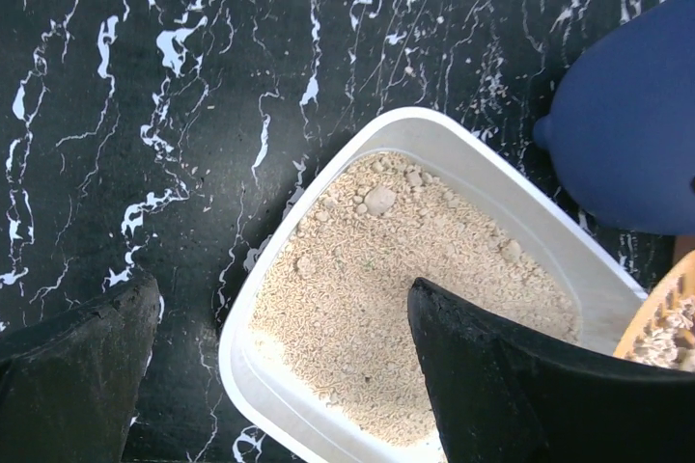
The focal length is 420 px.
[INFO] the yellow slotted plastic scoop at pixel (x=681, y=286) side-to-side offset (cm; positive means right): 16.8
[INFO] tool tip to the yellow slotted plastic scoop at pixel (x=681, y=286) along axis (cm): 1.3
